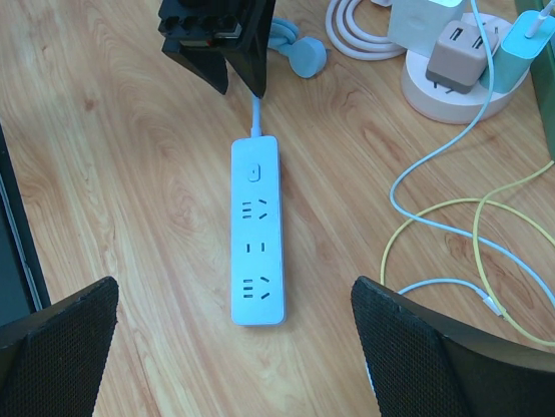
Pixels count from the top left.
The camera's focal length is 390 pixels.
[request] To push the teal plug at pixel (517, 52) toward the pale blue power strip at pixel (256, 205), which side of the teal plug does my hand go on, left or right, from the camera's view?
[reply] right
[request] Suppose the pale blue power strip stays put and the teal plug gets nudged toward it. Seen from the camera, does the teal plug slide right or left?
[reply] left
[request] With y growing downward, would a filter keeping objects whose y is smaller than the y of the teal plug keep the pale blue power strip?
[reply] no
